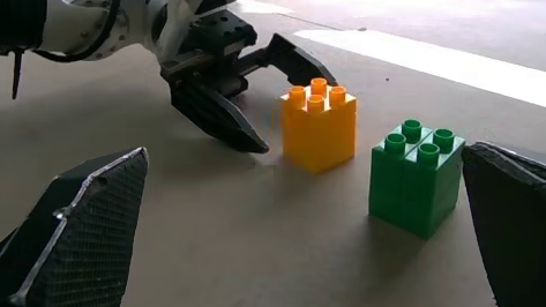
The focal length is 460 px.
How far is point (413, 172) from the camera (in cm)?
19.4
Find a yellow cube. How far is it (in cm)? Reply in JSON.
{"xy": [318, 112], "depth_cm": 24.2}
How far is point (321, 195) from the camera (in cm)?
23.7
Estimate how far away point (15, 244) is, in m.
0.064
